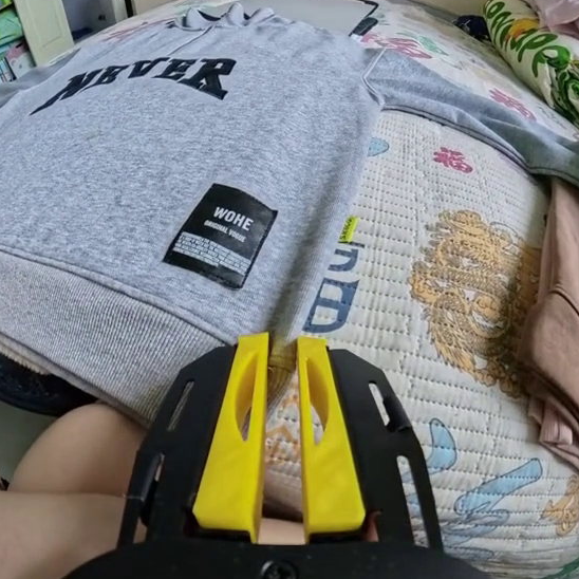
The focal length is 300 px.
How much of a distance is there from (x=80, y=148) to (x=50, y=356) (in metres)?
0.330

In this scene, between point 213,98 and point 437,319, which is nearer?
point 437,319

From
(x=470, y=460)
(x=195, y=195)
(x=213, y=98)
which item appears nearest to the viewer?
(x=470, y=460)

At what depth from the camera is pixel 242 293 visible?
0.281 metres

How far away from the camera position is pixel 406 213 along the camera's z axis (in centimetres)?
37.5

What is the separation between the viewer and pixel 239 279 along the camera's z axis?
0.937ft

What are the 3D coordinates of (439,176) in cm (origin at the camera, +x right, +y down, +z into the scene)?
(23.1, -18.4, 42.9)

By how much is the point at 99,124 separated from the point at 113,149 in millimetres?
101

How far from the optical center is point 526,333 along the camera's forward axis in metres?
0.257

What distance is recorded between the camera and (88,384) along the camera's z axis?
0.770 ft

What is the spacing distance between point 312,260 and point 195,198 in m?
0.148

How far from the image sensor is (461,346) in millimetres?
281

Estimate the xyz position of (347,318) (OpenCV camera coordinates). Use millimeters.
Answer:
(57, 27, 289)

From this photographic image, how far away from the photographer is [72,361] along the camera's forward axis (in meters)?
0.236

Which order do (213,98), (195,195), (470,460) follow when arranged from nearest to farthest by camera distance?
(470,460) < (195,195) < (213,98)

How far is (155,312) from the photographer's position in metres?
0.249

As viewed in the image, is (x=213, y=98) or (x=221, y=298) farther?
(x=213, y=98)

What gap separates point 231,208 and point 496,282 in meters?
0.327

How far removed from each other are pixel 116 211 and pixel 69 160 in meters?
0.181

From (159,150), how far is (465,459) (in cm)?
51.3

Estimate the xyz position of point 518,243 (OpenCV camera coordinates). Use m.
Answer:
(0.338, -0.084, 0.375)

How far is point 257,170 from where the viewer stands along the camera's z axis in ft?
1.174

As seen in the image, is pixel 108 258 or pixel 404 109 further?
pixel 404 109
